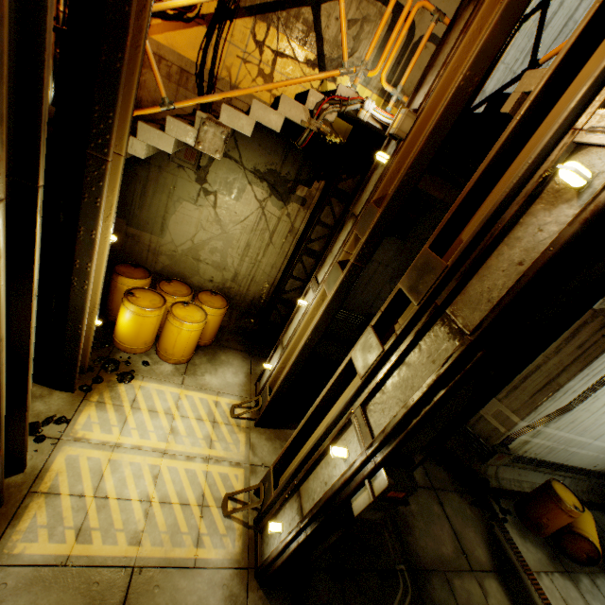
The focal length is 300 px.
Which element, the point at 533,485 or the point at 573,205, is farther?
the point at 533,485

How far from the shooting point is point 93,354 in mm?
5930

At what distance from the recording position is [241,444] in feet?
19.0

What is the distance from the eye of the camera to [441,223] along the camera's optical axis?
2945 millimetres

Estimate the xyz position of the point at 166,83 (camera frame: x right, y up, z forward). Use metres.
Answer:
(-2.55, 4.12, 5.69)

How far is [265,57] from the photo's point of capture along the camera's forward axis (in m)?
5.67

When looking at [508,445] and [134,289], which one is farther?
[508,445]

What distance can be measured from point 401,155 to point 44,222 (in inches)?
296

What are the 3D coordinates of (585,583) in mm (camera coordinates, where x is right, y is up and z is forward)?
(6314, -6272, 6746)

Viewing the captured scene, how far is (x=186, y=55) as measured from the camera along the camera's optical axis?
5.51m

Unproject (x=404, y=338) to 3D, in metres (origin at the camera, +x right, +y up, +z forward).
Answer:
(1.03, -0.37, 3.05)

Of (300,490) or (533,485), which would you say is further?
(533,485)

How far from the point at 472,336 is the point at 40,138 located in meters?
3.45

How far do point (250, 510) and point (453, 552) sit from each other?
4215mm

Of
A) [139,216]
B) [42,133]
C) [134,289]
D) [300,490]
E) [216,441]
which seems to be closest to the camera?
[42,133]

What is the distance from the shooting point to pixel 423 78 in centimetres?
432

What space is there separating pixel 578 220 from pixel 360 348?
2.21 metres

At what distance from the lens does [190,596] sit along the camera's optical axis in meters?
3.80

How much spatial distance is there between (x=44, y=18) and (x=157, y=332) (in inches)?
217

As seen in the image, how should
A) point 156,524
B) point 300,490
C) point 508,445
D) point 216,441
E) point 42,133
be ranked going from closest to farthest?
1. point 42,133
2. point 300,490
3. point 156,524
4. point 216,441
5. point 508,445

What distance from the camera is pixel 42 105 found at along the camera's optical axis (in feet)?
6.73

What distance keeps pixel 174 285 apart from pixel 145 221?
1.61 metres

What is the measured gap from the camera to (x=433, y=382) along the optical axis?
247 cm
